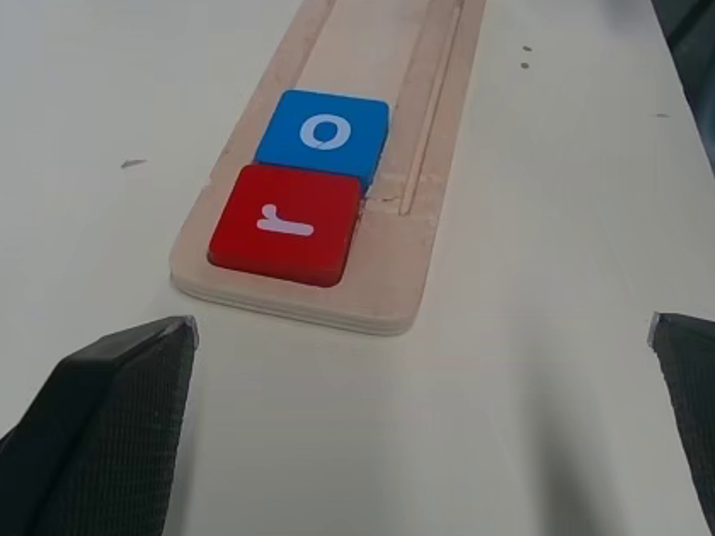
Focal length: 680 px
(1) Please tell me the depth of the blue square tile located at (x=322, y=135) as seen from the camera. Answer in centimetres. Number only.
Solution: 18.2
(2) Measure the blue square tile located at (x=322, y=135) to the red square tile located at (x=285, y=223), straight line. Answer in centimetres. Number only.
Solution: 3.3
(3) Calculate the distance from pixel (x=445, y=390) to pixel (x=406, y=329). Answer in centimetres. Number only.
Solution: 1.7
